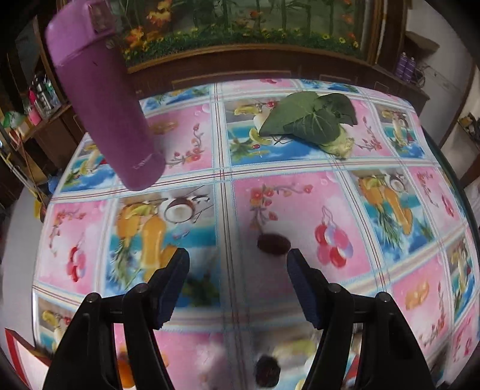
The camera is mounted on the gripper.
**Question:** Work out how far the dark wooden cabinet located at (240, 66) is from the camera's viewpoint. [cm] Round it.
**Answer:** It's roughly 78 cm from the lens.

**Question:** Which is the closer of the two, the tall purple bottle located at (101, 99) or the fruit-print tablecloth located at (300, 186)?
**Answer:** The tall purple bottle is closer.

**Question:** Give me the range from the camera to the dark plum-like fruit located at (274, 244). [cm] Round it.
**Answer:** 16 cm or so.

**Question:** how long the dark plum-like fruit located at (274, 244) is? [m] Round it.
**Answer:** I'd put the dark plum-like fruit located at (274, 244) at 0.03 m.

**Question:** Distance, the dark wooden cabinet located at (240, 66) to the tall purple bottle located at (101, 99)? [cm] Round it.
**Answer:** Approximately 93 cm.

